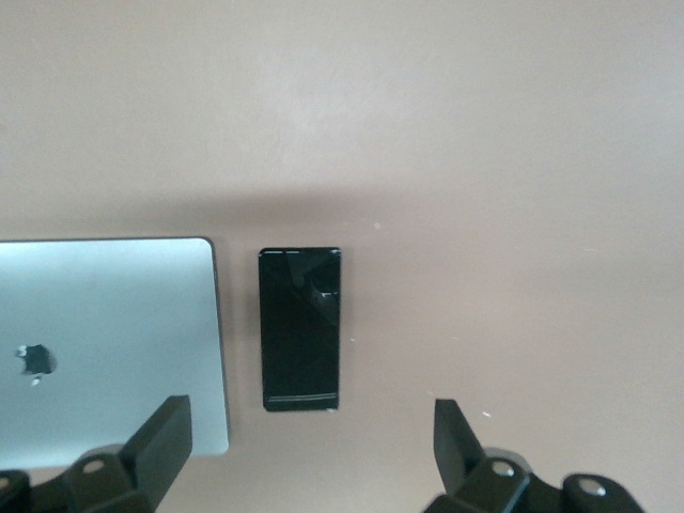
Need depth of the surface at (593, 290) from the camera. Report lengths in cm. 40.4cm
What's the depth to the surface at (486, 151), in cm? 36.1cm
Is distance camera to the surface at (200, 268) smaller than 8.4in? no
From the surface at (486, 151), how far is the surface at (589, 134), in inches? 3.8in
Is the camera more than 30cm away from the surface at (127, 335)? yes
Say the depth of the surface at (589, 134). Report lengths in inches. 14.4in
